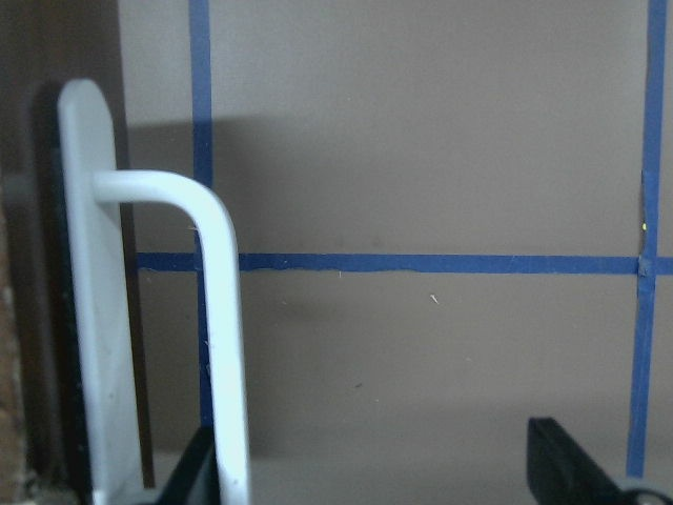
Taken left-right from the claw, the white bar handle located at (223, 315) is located 4.7 cm left.
